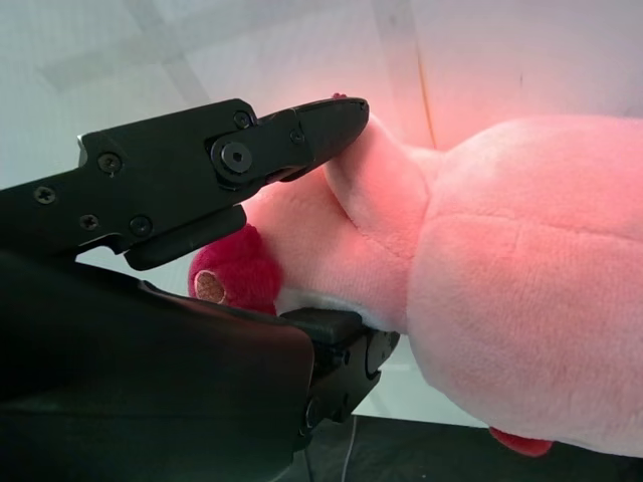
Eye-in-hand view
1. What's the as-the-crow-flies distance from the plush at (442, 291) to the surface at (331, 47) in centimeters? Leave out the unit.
9.3
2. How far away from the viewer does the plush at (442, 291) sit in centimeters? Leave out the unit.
10.3
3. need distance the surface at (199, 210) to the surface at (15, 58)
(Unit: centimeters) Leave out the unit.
16.0
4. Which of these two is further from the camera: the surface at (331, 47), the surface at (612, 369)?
surface at (331, 47)
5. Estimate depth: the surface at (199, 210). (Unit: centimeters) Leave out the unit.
8.2
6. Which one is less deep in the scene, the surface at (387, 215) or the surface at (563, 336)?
surface at (563, 336)
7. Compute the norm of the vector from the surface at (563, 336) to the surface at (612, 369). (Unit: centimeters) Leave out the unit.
1.1
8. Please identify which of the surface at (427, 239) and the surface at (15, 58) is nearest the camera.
surface at (427, 239)
